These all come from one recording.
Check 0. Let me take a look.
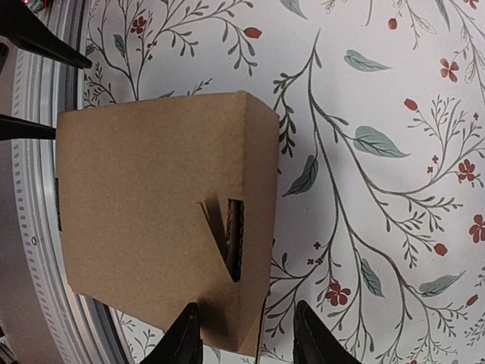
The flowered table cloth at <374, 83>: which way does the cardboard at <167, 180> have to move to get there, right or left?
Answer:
right
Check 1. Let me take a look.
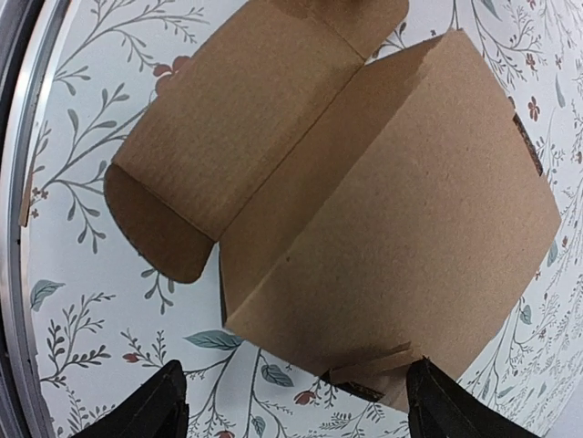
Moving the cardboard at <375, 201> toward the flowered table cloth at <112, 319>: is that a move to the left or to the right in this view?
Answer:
left
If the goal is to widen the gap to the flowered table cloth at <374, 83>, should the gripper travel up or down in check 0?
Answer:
down
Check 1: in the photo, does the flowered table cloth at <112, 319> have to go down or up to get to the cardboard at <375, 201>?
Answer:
up
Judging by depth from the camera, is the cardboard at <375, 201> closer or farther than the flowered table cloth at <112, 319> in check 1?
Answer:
closer
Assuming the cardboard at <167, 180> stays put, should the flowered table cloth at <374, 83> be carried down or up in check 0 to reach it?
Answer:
down
